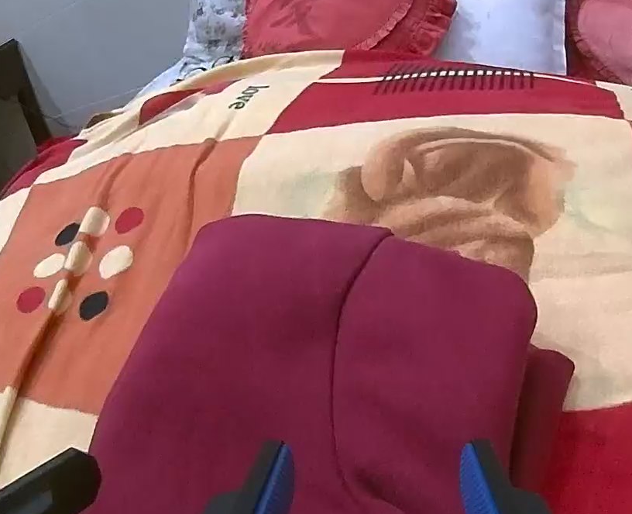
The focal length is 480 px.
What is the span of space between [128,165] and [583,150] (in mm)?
414

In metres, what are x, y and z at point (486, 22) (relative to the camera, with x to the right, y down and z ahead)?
(0.265, -0.402, 0.695)

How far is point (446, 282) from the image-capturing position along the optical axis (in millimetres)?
210

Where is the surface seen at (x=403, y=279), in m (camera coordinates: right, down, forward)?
(0.041, 0.010, 0.219)

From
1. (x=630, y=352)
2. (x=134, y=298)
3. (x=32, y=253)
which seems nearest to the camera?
(x=630, y=352)

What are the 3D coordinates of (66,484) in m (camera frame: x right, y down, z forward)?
(-0.077, 0.063, 0.116)

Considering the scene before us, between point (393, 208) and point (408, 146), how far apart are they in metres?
0.05

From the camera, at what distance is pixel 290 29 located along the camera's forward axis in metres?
0.77

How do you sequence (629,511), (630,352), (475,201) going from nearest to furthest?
(629,511) < (630,352) < (475,201)

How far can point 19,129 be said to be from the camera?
1.67 metres

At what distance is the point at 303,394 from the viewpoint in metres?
0.19

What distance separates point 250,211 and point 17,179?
0.42 metres

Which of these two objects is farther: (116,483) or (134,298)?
(134,298)

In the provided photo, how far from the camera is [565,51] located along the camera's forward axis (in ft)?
2.35

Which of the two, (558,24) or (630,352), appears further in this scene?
(558,24)

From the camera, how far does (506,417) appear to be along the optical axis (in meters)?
0.16

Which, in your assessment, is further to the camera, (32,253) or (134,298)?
(32,253)

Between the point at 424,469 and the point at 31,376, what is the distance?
0.31m

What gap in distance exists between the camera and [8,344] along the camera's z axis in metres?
0.34

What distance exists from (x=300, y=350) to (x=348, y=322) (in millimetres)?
25

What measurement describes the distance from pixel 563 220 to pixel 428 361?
6.08 inches

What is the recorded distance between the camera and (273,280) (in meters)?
0.24

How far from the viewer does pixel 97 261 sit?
39.2 cm
